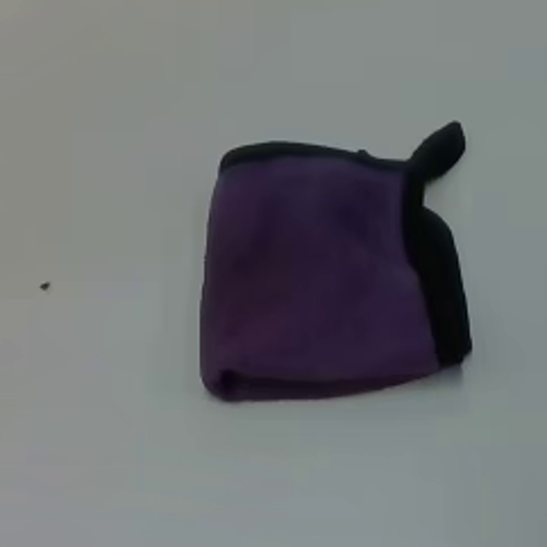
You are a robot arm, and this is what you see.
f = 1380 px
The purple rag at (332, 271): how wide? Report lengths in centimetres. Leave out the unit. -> 10.6
